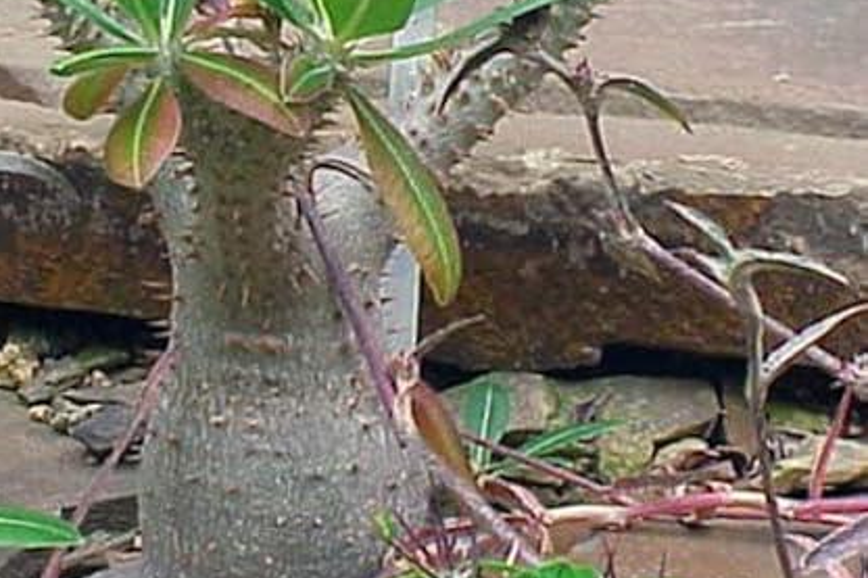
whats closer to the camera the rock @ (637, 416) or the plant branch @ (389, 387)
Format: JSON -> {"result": "plant branch"}
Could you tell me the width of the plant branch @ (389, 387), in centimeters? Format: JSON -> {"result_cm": 0.7}
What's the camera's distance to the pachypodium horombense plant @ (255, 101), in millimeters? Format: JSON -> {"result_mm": 1205}
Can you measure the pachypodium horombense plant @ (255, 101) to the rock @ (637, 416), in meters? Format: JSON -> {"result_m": 0.433}
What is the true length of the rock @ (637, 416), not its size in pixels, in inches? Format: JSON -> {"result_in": 3.0}
